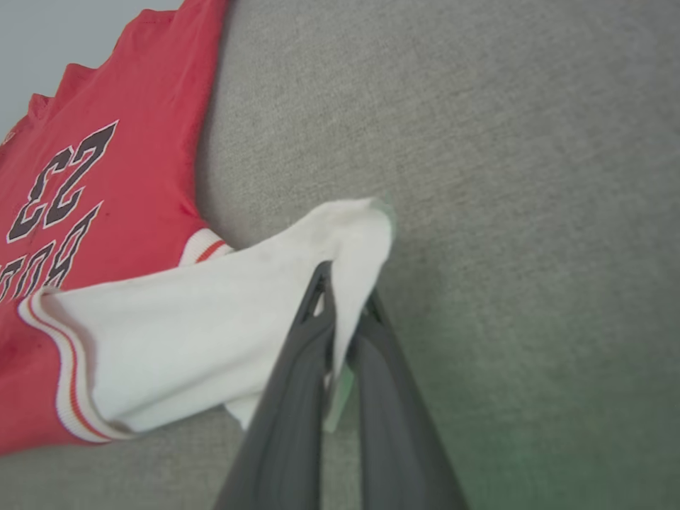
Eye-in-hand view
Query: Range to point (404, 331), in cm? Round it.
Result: 11 centimetres
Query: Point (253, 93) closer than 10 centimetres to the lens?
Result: no
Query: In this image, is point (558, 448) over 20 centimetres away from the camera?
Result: no
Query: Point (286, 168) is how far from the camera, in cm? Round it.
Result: 15 centimetres
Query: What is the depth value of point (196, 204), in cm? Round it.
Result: 16 centimetres
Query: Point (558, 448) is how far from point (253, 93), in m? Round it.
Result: 0.19 metres
